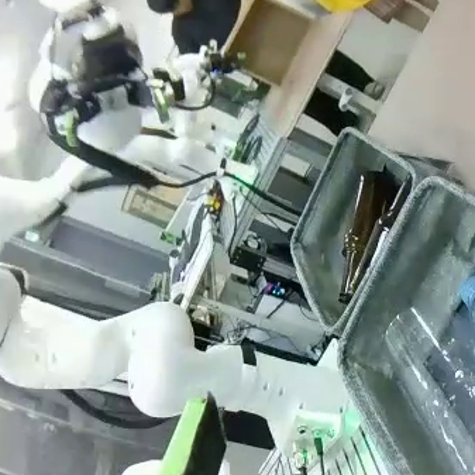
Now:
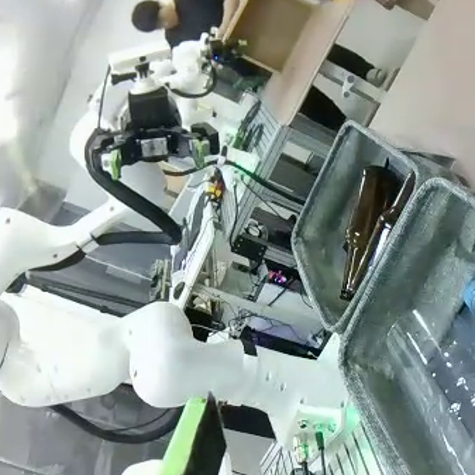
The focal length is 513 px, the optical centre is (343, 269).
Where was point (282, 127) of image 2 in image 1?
[281, 139]
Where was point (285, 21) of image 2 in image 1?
[283, 35]
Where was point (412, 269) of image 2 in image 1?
[409, 268]
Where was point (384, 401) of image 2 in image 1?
[383, 399]
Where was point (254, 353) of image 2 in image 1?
[253, 361]
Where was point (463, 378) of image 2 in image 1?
[460, 372]
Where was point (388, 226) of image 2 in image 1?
[386, 229]
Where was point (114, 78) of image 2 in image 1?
moved
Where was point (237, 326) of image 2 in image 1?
[236, 337]
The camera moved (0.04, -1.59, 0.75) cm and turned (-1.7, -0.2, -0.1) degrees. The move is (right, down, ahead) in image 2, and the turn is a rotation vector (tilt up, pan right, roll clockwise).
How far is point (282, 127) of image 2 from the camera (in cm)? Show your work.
Match in image 1: (281, 139)
Lens distortion: small
Without the rotation = (281, 139) rotated by (1.7, 0.2, 0.1) degrees = (283, 123)
Parallax in y = 123 - 127 = -4 px, too small to triangulate
Depth ≈ 206.0 cm
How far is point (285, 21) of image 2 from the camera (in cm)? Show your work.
Match in image 1: (283, 35)
Lens distortion: too large to triangulate
Depth ≈ 232.7 cm
